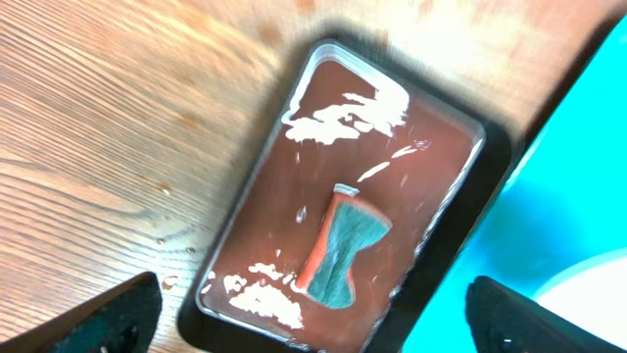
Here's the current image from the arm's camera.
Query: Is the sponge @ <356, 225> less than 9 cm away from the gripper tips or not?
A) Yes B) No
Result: B
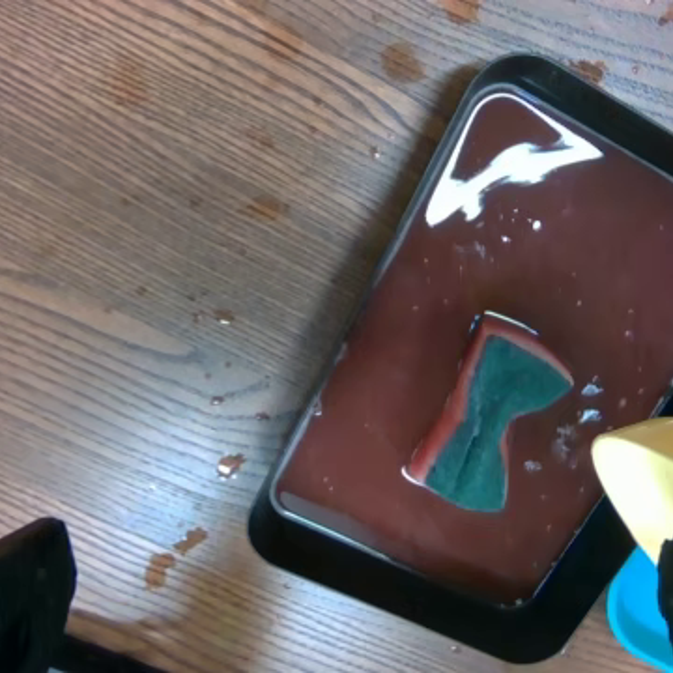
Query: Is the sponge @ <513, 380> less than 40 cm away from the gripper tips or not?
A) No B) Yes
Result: B
